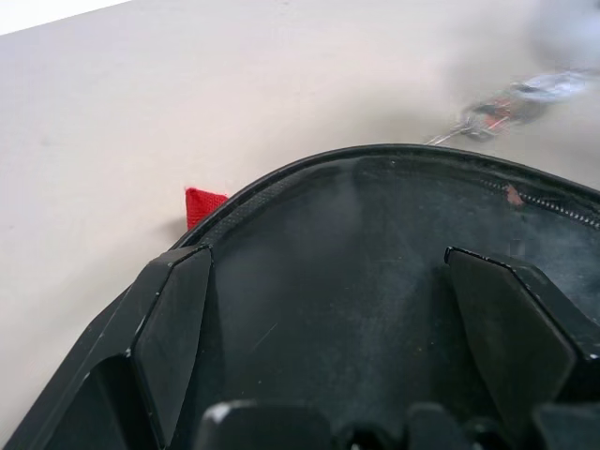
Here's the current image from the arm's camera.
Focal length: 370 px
1. Between the point at column 154, row 317 and the point at column 301, row 341, what's closest to the camera?
[A] the point at column 154, row 317
[B] the point at column 301, row 341
[A] the point at column 154, row 317
2. Between the point at column 455, row 201 and the point at column 225, row 299, what's closest to the camera?
[A] the point at column 225, row 299
[B] the point at column 455, row 201
[A] the point at column 225, row 299
3. Distance of the point at column 159, row 277 from the lens?
[A] 7.1 cm
[B] 4.7 cm
[A] 7.1 cm
4. Give me the range from the camera to the point at column 401, row 360.
[A] 9.1 cm
[B] 2.6 cm
[C] 4.9 cm
[A] 9.1 cm
5. So how far away from us is the point at column 196, row 352 in this picture?
[A] 2.1 cm
[B] 4.3 cm
[C] 9.0 cm
[D] 1.0 cm
[C] 9.0 cm
6. Could you tell me how far apart the point at column 301, row 341 and the point at column 154, row 317 really are?
[A] 9.3 cm
[B] 4.1 cm
[C] 6.2 cm
[B] 4.1 cm
